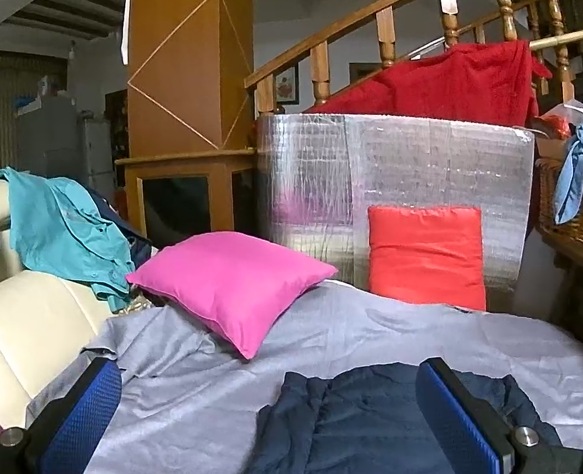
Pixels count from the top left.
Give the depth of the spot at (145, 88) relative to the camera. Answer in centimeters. About 107.9 cm.
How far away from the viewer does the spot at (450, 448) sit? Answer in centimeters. About 8.5 cm.
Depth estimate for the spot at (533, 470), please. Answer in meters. About 0.056 m.
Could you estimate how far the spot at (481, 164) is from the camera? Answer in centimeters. About 108.1 cm.
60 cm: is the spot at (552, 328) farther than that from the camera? Yes.
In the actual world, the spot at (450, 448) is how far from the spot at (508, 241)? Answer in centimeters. About 125.5 cm.
